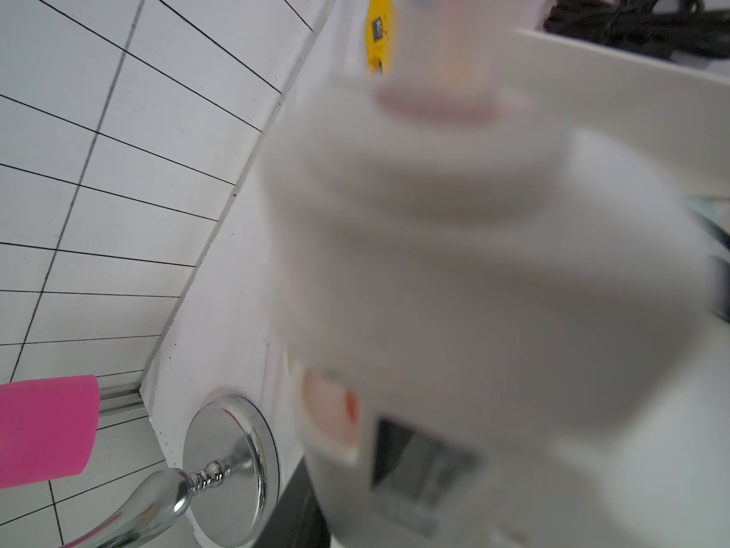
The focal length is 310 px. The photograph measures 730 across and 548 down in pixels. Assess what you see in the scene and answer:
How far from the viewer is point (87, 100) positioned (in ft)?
0.895

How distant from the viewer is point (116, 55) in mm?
268

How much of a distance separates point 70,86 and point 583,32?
1.290 feet

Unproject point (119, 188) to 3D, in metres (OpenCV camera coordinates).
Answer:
(-0.255, -0.083, 0.325)

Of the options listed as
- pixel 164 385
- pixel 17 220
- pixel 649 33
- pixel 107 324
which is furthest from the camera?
pixel 164 385

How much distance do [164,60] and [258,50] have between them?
0.304ft

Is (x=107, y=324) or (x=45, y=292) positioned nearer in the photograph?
(x=45, y=292)

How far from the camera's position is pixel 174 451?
41.6cm

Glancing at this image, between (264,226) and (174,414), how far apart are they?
10.96 inches

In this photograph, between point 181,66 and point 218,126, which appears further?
point 218,126

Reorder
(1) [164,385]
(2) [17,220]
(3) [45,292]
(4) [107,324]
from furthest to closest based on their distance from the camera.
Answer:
(1) [164,385] → (4) [107,324] → (3) [45,292] → (2) [17,220]

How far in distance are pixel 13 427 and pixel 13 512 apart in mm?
244

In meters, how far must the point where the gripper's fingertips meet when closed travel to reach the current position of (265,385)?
0.274

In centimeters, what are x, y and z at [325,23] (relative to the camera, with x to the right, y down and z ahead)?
(-4.1, -25.0, 32.7)

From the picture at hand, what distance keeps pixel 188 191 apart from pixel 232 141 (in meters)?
0.077

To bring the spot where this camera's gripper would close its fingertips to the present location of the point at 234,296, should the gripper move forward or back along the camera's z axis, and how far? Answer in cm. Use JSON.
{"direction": "forward", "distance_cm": 28.0}

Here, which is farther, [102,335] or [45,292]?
[102,335]

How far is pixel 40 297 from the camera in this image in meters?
0.327

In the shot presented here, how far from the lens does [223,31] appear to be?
0.306 m

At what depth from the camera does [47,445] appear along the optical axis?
25.0 cm

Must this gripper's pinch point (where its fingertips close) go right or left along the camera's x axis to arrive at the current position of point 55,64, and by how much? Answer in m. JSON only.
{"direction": "left", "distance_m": 0.248}

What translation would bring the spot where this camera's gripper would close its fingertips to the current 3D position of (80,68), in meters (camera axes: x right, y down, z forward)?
(-0.238, -0.209, 0.165)

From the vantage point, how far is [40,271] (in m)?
0.316

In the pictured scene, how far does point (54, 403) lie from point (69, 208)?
171 millimetres

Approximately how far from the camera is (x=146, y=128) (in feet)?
1.020

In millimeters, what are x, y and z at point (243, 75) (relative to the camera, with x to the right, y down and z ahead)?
(-132, -203, 339)

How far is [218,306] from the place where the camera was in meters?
0.389
